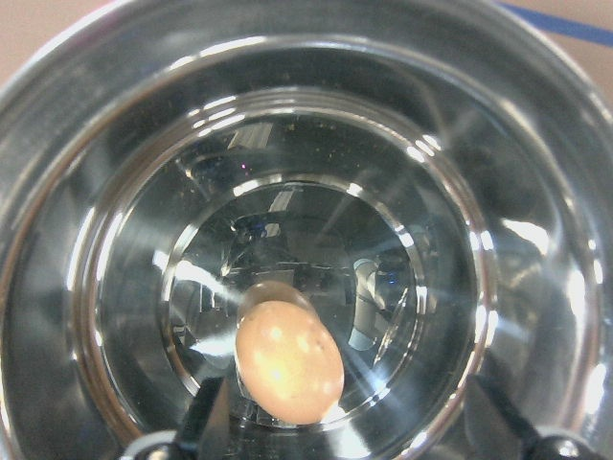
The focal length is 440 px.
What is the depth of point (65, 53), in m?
0.118
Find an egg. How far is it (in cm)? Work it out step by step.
Position in the image: (285, 352)
Edges: (259, 303), (318, 421)
Span in the image = √((318 - 259)² + (421 - 303)²) = 132 px
Real span ≈ 5.8 cm
Distance from the camera = focal length × real span / span in the image = 440 × 5.8 / 132 = 19.3 cm
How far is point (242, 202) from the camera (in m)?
0.225
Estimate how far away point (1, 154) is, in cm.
11.7
